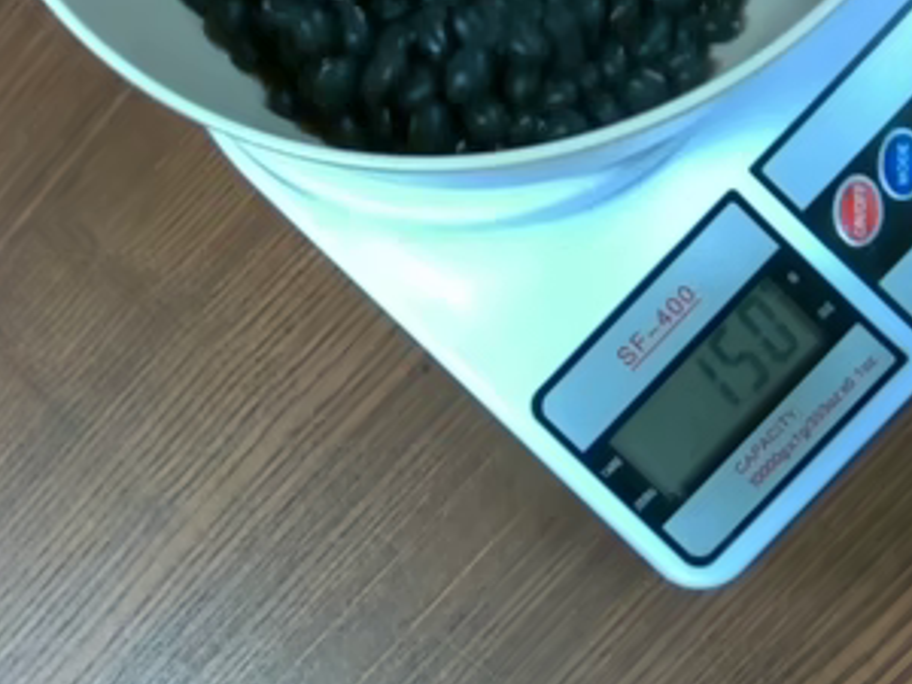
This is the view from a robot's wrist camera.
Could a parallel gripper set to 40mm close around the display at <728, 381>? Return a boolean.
true
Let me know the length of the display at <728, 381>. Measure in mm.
about 51mm
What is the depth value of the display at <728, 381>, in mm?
about 223mm
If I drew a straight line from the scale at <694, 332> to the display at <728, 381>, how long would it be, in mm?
about 13mm
